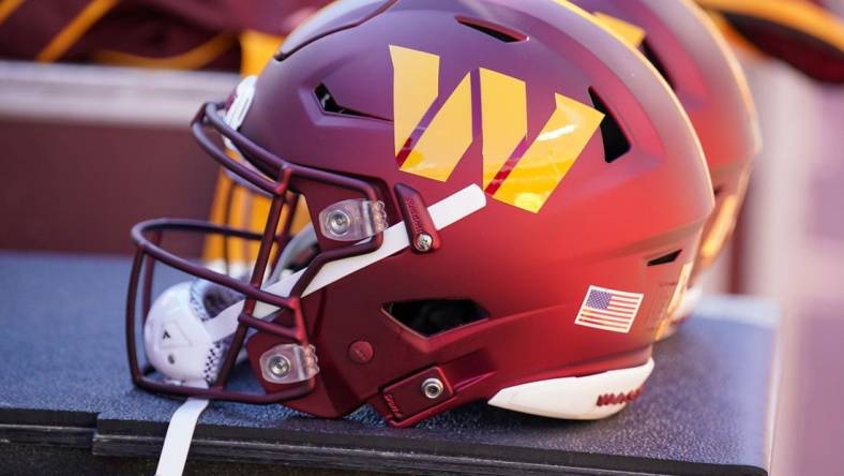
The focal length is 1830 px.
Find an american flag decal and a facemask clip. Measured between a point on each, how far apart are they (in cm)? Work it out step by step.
American flag decal: pixel (608, 309), depth ≈ 112.9 cm
Facemask clip: pixel (352, 220), depth ≈ 110.6 cm
Gap in the image plane ≈ 16.7 cm
Depth gap = 112.9 - 110.6 = 2.3 cm
Total distance = √(gap in the image plane² + depth gap²) = √(16.7² + 2.3²) = 16.9 cm
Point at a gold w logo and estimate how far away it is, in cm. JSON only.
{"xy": [499, 130], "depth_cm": 109.5}
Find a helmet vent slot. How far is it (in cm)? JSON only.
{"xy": [435, 314], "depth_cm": 120.3}
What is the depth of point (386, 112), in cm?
110.6
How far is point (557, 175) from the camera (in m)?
1.098
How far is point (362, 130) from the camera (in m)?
1.108
